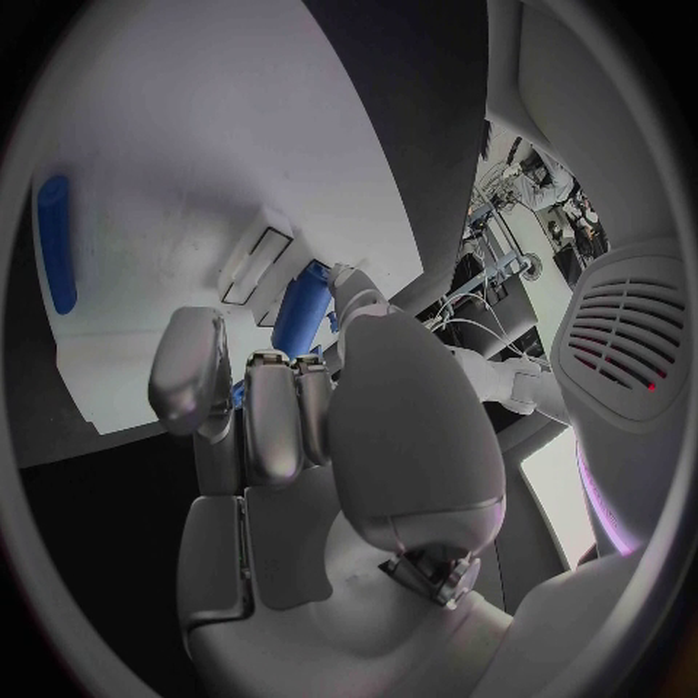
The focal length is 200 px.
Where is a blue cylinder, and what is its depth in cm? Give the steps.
Location: (303, 309)
Edges: (282, 300), (323, 318)
Apparent span = √((323 - 282)² + (318 - 300)²) = 45 px
Actual span ≈ 3.0 cm
Distance from the camera = focal length × actual span / apparent span = 200 × 3.0 / 45 = 13.3 cm
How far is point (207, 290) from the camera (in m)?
0.112
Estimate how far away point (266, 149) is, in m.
0.065
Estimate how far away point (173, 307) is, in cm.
10.1
